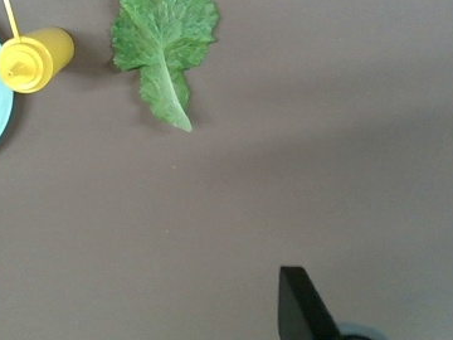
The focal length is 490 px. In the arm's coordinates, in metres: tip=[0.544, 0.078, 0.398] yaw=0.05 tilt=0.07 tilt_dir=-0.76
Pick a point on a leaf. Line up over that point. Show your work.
Leaf: pixel (162, 28)
Where the gripper would land: (143, 98)
Gap right in the image ~ 0.023 m
Gap up in the image ~ 0.076 m
Image right, in the arm's axes = (cos(yaw), sin(yaw)) = (cos(0.05), sin(0.05)) = (0.999, 0.050)
Image up, in the arm's axes = (-sin(yaw), cos(yaw)) = (-0.050, 0.999)
Move = gap right * image right + gap up * image up = 0.023 * (0.999, 0.050) + 0.076 * (-0.050, 0.999) = (0.019, 0.077) m
Target = tip + move = (0.544, 0.078) + (0.019, 0.077) = (0.563, 0.155) m
Length of the move = sqrt(0.019**2 + 0.077**2) = 0.079 m
Lined up already (within 0.02 m)? 0.079 >= 0.02, so no
